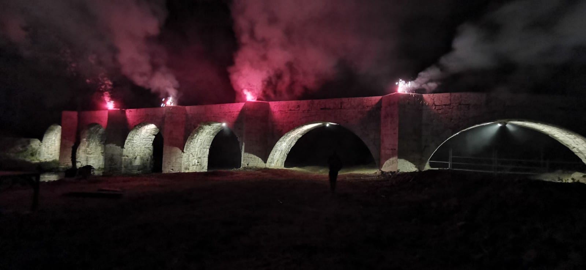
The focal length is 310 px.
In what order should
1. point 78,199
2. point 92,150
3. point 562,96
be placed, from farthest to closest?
point 92,150
point 562,96
point 78,199

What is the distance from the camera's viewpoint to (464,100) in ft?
35.4

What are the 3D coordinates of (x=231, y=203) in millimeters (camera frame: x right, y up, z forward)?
(-1382, -1541, 6949)

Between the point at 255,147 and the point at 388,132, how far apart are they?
636 cm

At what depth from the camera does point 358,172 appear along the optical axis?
46.1 feet

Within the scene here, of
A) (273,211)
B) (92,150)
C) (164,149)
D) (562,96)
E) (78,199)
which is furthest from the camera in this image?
(92,150)

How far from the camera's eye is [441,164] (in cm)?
1548

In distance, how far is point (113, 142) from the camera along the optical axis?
2070cm

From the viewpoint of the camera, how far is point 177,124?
17719 mm

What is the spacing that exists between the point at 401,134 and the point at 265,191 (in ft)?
18.3

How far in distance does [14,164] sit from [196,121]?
55.1ft

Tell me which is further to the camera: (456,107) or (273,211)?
(456,107)

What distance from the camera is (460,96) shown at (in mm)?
10859

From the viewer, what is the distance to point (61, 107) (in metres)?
28.3

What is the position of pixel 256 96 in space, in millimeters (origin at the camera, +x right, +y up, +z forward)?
(-2049, 2162, 17453)

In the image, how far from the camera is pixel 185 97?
1053 inches

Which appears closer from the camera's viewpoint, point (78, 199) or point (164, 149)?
point (78, 199)

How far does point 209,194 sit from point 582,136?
37.4 feet

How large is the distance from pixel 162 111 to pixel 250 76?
18.9 feet

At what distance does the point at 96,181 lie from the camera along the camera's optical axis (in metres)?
10.5

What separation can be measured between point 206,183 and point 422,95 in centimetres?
833

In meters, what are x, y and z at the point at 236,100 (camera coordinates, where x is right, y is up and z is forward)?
(-4.27, 2.61, 23.58)

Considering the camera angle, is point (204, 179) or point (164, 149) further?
point (164, 149)
